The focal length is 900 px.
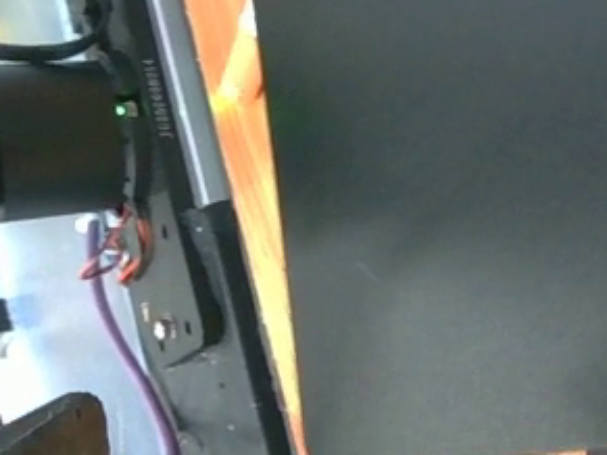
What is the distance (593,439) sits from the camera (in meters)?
0.139

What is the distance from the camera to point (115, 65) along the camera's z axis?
1.228 ft

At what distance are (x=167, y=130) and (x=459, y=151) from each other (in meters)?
0.213

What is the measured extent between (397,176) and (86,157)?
198 mm

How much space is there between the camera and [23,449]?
11.9 centimetres

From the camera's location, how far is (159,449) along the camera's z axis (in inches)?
17.68

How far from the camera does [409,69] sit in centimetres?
18.9

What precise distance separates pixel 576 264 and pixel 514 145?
0.027 metres

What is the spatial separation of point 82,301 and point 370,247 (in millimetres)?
386

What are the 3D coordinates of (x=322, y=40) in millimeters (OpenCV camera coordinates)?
(5, -45, 224)

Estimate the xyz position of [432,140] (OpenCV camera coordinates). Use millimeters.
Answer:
(27, -17, 182)

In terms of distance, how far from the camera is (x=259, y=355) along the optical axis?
0.346 metres

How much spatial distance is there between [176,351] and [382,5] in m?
0.221

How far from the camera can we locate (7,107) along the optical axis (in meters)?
0.353

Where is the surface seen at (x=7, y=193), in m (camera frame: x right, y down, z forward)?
(-0.111, -0.012, 0.352)

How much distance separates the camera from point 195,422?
1.288 ft

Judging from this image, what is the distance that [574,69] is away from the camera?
5.66 inches

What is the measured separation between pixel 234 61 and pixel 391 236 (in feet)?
0.363
